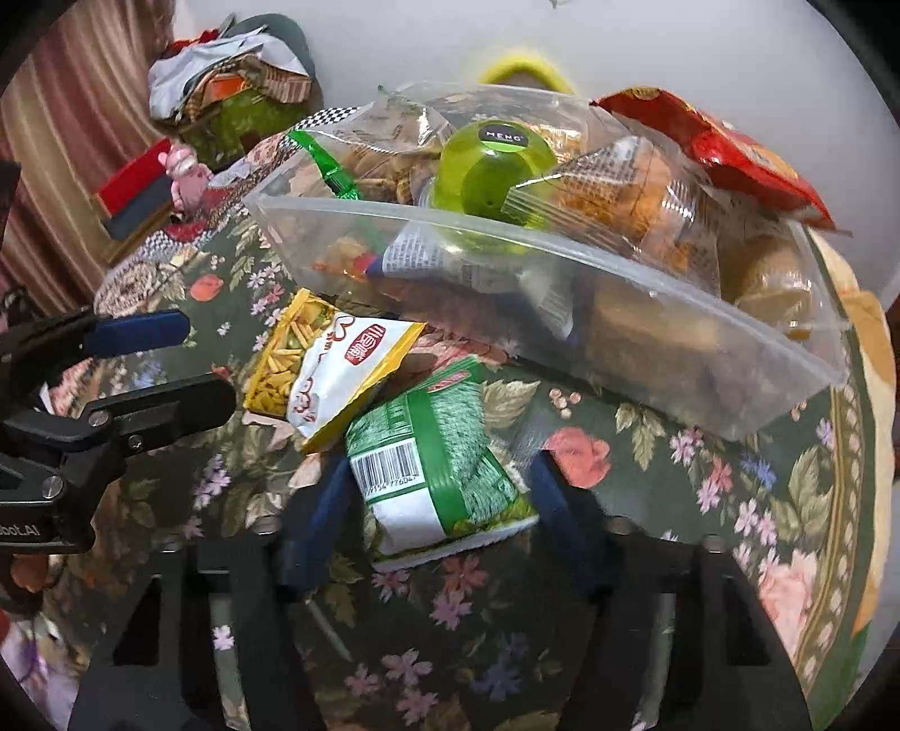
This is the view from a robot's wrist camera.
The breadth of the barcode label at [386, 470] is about 1.3 centimeters.
